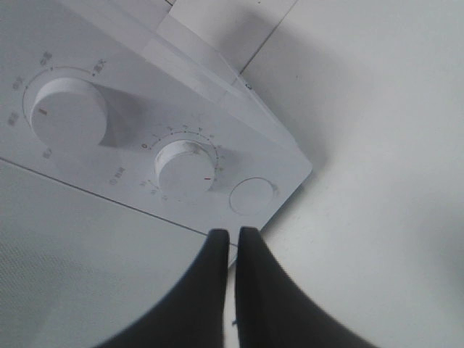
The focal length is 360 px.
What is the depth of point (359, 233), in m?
0.231
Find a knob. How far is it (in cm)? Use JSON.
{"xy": [68, 115], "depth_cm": 18.7}
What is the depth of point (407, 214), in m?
0.207
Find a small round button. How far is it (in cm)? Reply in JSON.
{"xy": [250, 197], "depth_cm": 27.1}
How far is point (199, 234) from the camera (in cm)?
27.4
